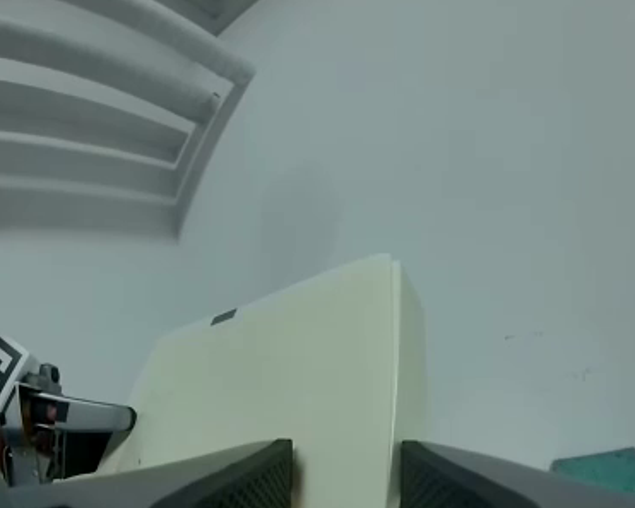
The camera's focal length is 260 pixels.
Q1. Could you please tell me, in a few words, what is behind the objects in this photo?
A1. A plain, pale wall.

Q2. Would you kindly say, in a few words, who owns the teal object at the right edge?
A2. Can't tell from the photo.

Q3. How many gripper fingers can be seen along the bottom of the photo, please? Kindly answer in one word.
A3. Two

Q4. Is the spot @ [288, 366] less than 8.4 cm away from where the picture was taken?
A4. no

